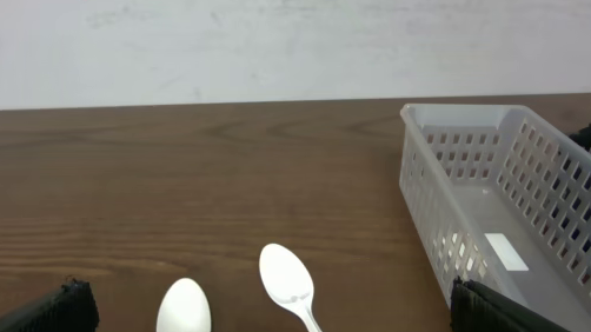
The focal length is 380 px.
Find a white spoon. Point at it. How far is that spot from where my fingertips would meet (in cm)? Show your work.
Where the fingertips would meet: pixel (265, 301), depth ≈ 9.5 cm
White spoon: pixel (184, 320), depth ≈ 27.0 cm
Forward = object depth − fingertip depth = 27.0 − 9.5 = 17.5 cm
Right of the fingertips ≈ -5.9 cm
Down from the fingertips ≈ 7.6 cm
Total distance = √(forward² + right² + down²) = √(17.5² + (-5.9)² + 7.6²) = 20.0 cm
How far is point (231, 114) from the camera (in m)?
0.578
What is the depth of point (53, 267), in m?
0.323
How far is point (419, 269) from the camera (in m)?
0.321
